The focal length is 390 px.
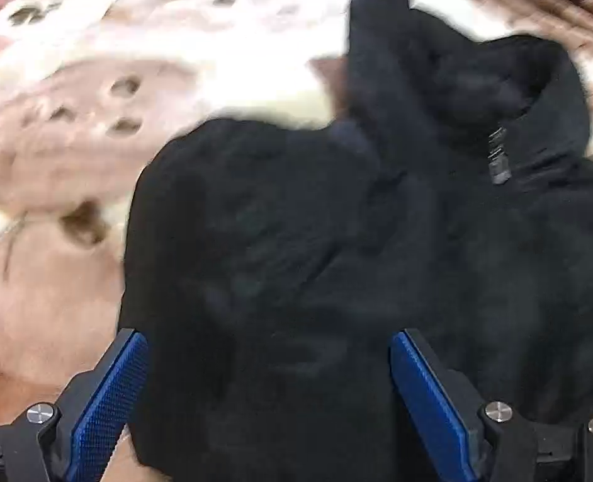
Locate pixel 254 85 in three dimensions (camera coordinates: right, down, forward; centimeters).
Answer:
(-4.2, -16.0, 38.1)

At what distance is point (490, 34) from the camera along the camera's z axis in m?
0.570

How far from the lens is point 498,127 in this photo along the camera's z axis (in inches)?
11.62

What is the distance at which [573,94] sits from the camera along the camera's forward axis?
30.5 centimetres

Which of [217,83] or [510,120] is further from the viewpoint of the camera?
[217,83]

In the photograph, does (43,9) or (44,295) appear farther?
(43,9)

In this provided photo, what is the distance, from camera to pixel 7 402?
0.177 m

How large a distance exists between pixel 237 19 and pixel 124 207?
380mm

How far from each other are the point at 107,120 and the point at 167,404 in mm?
277

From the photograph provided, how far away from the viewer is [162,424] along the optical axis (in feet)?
0.534

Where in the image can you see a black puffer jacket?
(403, 229)

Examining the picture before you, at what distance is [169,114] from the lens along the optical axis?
0.338m

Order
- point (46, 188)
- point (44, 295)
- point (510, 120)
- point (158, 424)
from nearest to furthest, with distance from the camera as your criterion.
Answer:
point (158, 424)
point (44, 295)
point (46, 188)
point (510, 120)

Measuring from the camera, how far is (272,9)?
0.535m

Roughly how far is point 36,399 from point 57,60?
16.76 inches

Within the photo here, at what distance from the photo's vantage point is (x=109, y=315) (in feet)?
0.735

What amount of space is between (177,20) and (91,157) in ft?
1.059

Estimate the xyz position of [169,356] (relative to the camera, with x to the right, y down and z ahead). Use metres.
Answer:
(-0.059, 0.054, 0.172)
